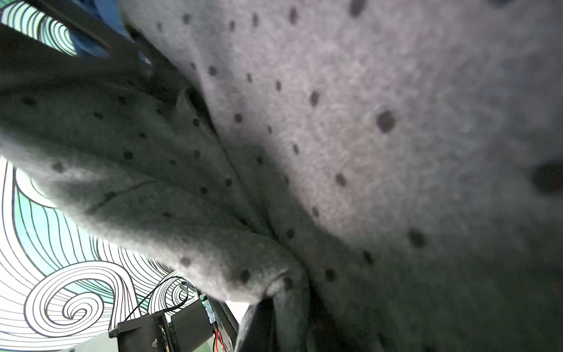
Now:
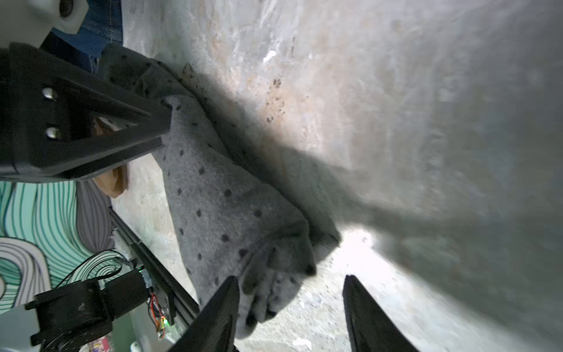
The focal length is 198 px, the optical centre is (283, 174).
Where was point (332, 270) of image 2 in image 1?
out of view
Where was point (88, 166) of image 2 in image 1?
moved
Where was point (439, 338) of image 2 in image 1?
out of view
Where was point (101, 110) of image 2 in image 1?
moved
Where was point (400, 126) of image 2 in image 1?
out of view
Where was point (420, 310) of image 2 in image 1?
out of view
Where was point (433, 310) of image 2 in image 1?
out of view
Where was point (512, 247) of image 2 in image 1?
out of view
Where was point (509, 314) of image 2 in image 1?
out of view
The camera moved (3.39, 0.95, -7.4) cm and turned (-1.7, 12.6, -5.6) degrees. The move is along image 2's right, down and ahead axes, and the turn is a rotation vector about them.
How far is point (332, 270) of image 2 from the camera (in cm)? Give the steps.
Match in image 1: out of view, so can't triangulate
Depth by eye ≈ 11.9 cm
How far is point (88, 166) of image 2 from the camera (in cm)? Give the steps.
Match in image 1: it moved, so can't triangulate
Depth by eye ≈ 12.2 cm
